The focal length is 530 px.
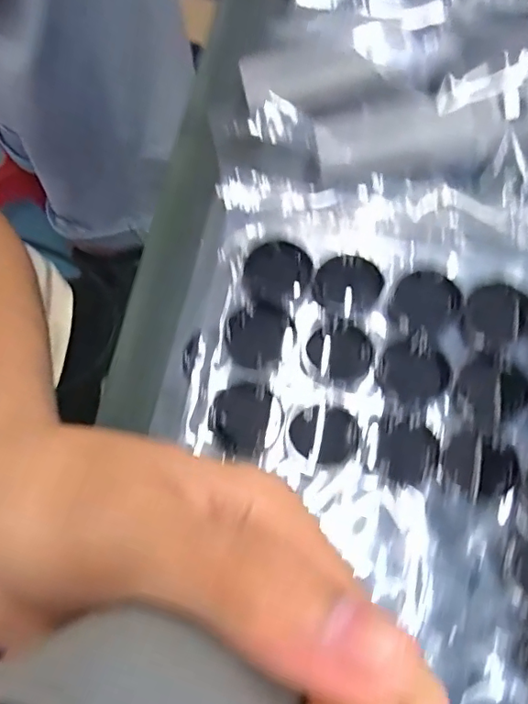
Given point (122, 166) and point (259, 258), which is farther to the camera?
point (122, 166)

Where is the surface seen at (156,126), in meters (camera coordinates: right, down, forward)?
(-0.122, -0.256, 0.598)

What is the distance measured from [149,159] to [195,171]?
0.372 m

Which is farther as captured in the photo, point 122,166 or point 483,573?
point 122,166

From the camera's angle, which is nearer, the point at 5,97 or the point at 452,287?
the point at 452,287

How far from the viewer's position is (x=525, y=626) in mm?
194

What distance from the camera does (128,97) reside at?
1.854 feet

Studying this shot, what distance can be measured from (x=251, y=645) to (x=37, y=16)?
1.659 feet

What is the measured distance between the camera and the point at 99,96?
1.844 feet

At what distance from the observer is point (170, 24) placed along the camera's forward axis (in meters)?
0.504

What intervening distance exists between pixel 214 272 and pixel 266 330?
0.160 ft

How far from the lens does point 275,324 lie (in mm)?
228

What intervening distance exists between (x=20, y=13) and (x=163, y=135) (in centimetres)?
19.8

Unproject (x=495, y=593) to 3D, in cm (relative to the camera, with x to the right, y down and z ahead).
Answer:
(8.7, 9.1, 19.8)

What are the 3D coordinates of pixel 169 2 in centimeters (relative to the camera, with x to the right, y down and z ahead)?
(-8.6, -31.7, 47.9)

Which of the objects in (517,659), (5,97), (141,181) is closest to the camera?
(517,659)

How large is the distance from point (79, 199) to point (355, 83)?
565 mm

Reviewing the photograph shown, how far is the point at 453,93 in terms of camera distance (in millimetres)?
214

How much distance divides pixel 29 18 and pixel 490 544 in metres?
0.498

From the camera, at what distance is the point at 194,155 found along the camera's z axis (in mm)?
297

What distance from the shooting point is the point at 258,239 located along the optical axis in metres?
0.242

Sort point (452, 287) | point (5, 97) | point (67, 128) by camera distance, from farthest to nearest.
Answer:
1. point (67, 128)
2. point (5, 97)
3. point (452, 287)

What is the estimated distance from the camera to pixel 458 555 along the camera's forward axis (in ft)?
0.667
